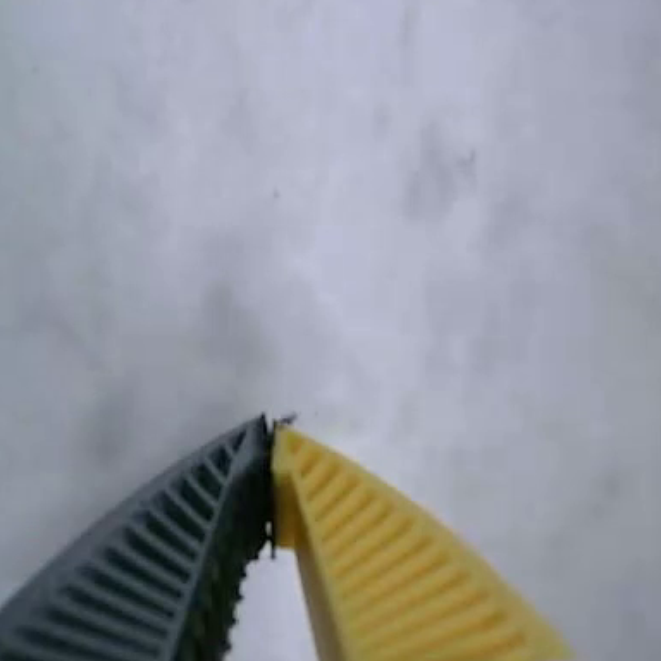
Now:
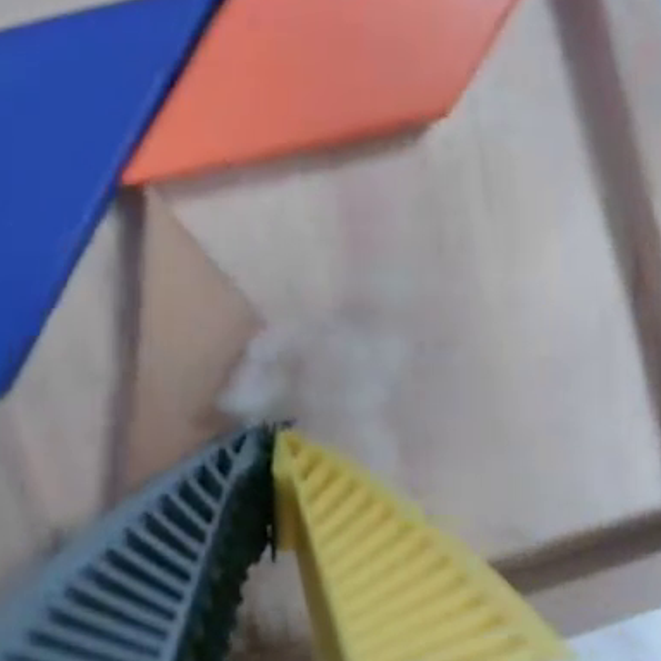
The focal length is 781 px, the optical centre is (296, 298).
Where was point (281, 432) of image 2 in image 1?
moved
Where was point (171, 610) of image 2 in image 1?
on the gripper
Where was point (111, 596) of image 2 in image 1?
on the gripper
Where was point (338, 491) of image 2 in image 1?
moved
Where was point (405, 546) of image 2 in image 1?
moved
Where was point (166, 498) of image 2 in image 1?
on the gripper
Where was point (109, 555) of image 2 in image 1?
on the gripper
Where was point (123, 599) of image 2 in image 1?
on the gripper
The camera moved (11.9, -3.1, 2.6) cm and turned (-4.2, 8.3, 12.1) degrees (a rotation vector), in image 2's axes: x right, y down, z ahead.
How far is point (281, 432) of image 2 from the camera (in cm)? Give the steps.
In image 1: it moved, so can't triangulate
Depth by eye: about 11.8 cm
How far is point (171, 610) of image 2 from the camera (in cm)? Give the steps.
In image 1: it moves with the camera, so can't triangulate
Depth by eye: about 9.0 cm
